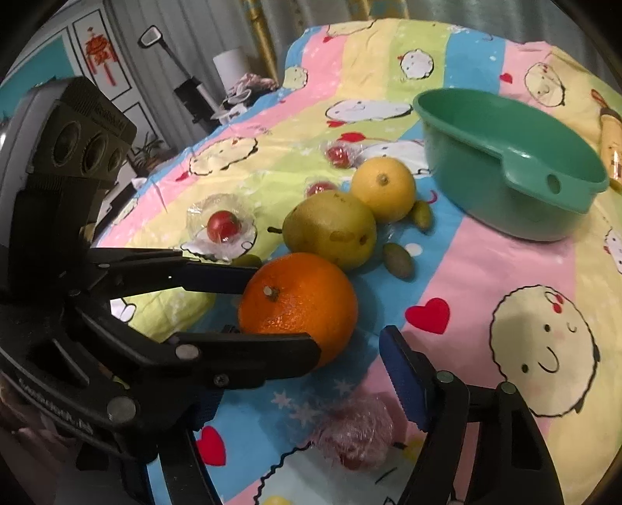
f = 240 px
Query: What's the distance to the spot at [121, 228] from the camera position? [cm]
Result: 33
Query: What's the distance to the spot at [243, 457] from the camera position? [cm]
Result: 10
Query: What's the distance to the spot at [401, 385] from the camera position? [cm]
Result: 8
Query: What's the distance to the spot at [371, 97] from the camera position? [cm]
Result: 43
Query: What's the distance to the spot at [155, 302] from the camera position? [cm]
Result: 19
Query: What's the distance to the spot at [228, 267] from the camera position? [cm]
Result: 14
